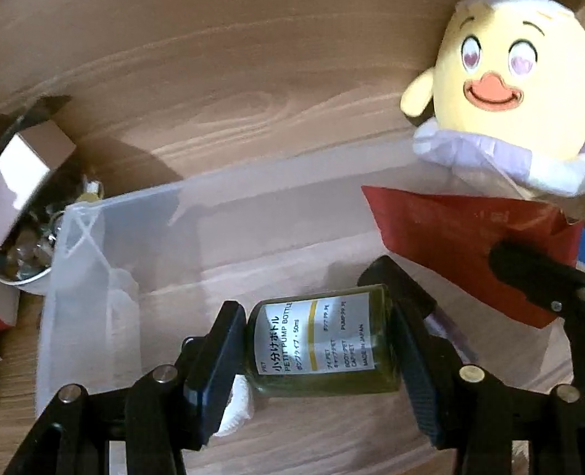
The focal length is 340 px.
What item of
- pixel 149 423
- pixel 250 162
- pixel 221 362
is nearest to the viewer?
pixel 149 423

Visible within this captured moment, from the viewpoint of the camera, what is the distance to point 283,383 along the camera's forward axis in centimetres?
11.2

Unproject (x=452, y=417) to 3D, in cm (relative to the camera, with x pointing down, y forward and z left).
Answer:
(4.3, 6.5, -3.6)

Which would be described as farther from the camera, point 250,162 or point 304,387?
point 250,162

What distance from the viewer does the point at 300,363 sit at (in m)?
0.108

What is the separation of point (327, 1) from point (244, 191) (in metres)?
0.168

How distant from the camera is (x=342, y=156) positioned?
0.619ft

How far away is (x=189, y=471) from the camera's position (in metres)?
0.143

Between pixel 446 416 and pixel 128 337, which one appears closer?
pixel 446 416

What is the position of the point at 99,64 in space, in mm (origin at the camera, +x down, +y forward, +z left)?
(-120, 191, 141)

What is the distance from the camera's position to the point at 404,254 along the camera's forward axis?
0.200 meters

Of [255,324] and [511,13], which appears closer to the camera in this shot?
[255,324]

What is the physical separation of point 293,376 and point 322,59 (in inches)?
9.61

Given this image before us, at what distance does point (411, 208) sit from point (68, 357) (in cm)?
18.9

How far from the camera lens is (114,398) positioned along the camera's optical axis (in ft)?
0.247

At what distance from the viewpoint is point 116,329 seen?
0.180 m

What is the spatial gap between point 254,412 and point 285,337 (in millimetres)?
84

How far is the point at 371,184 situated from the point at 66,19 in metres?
0.242

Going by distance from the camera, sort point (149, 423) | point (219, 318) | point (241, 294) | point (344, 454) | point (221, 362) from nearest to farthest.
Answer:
point (149, 423) → point (221, 362) → point (219, 318) → point (344, 454) → point (241, 294)

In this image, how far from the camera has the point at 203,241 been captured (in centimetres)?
20.9

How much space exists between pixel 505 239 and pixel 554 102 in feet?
0.459

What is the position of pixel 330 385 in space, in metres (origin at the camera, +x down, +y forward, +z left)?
(0.051, 0.107, -0.012)

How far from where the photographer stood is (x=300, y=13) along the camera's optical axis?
218mm
